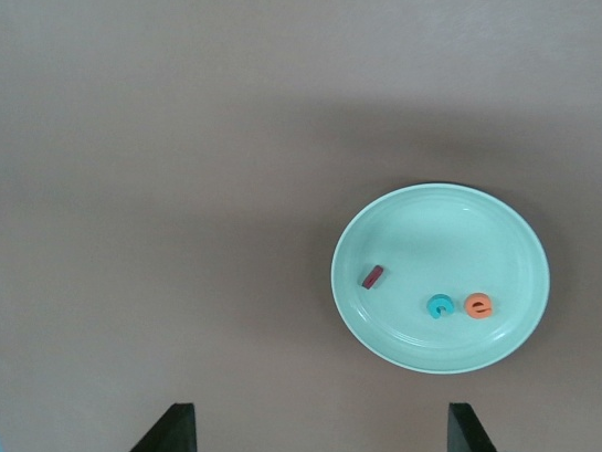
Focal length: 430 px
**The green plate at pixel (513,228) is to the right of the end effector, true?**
yes

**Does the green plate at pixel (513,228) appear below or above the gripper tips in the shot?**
above

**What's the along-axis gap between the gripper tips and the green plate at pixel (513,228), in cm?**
21.5 cm

